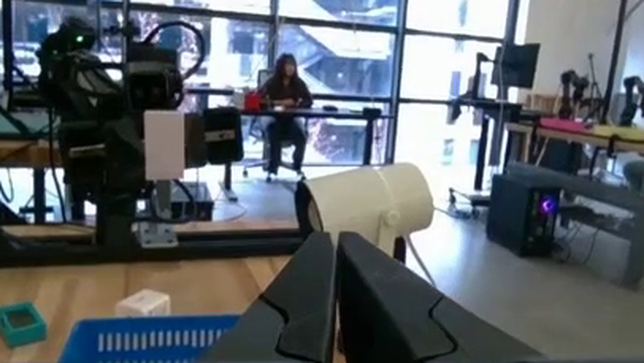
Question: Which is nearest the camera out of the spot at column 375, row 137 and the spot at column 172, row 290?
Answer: the spot at column 172, row 290

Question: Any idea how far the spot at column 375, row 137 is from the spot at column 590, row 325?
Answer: roughly 250 cm

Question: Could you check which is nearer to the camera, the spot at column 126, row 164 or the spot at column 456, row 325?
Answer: the spot at column 456, row 325

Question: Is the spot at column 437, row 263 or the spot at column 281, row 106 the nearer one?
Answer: the spot at column 437, row 263

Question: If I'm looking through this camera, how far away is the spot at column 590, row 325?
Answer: roughly 250 cm

